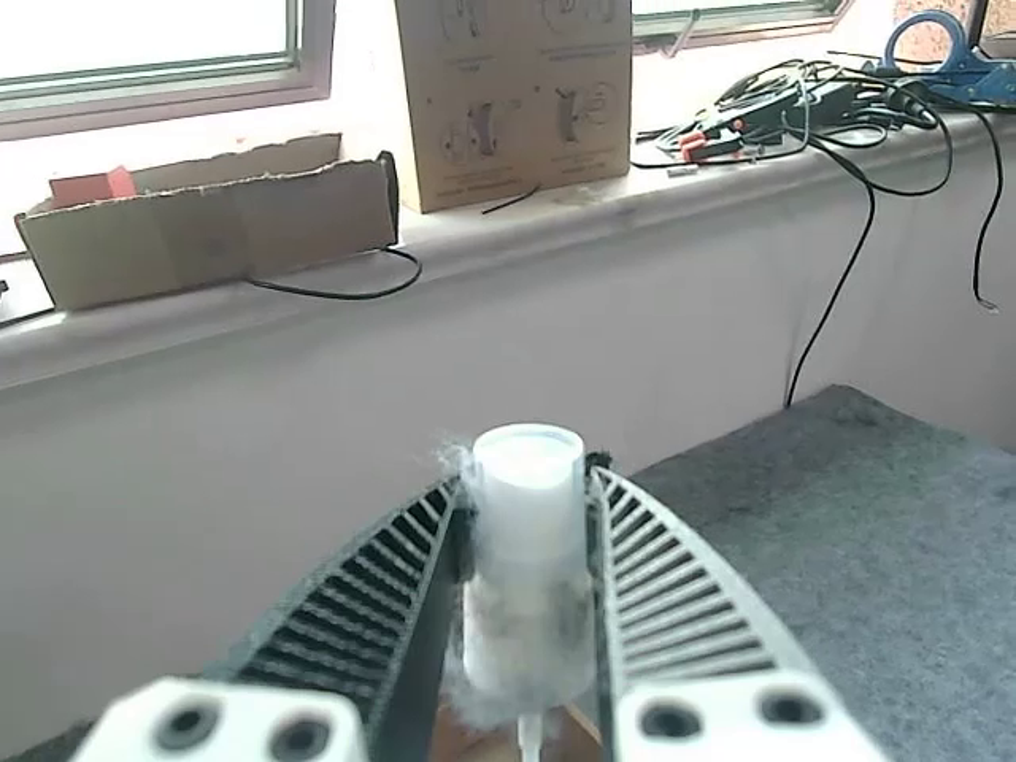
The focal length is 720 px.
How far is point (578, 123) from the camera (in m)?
0.543
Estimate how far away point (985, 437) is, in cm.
102.0
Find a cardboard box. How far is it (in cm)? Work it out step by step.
Pixel: (270, 210)
Opposite edges: (34, 256), (386, 187)
Size in pixels = √((386 - 34)² + (256 - 187)²) = 359 px
Real size ≈ 17.9 cm
Distance = focal length × real size / size in pixels = 720 × 17.9 / 359 = 35.9 cm
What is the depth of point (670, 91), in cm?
78.7
